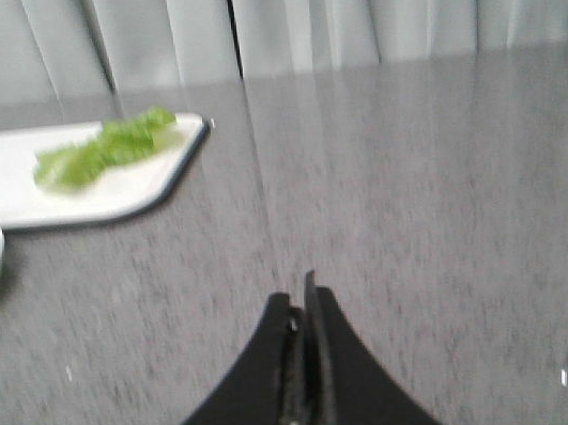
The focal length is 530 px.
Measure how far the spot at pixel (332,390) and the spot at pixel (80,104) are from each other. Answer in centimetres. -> 74.7
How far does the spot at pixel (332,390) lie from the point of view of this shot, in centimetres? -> 7.6
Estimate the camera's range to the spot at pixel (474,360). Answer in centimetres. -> 23.5
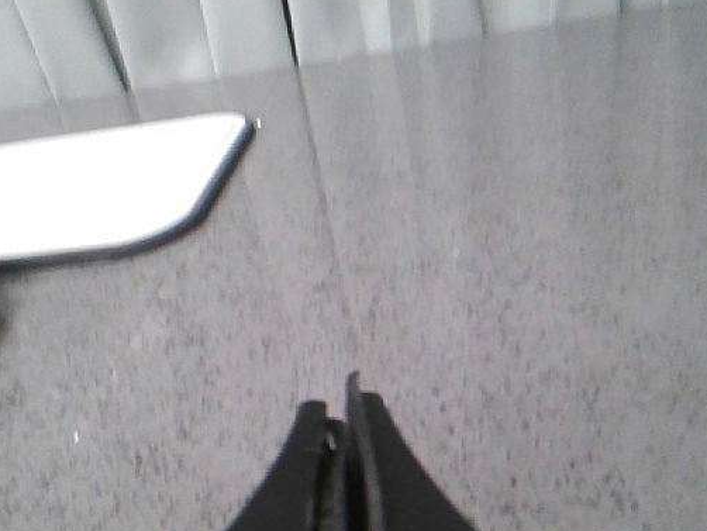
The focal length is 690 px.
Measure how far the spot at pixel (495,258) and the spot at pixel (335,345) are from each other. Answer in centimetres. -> 9.0
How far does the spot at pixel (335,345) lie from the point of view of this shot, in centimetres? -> 28.0
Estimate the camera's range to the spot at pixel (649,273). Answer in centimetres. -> 29.2
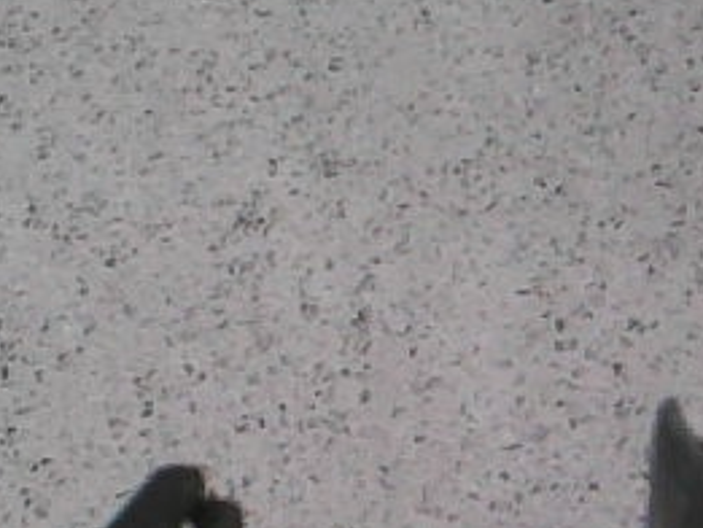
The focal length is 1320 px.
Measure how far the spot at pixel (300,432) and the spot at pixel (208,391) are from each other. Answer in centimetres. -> 2.1
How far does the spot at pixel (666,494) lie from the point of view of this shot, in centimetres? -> 10.5
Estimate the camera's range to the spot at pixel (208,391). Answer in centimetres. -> 27.3
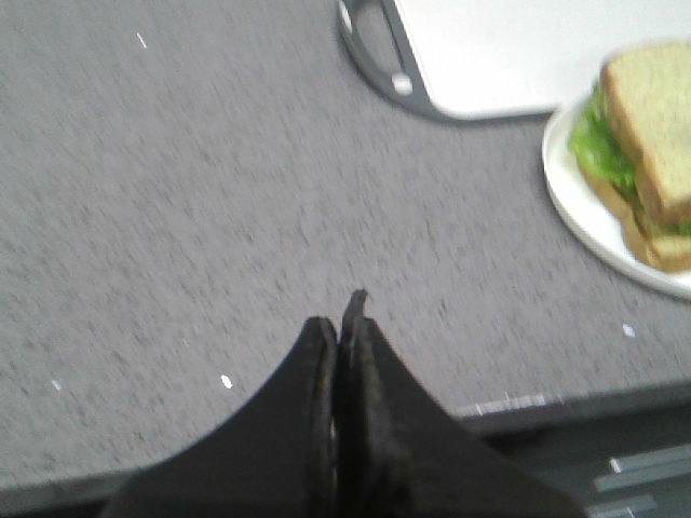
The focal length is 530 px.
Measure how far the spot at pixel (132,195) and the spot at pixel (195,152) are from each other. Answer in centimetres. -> 5.6
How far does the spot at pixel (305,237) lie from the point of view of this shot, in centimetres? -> 34.2
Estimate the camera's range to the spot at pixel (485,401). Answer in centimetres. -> 27.7
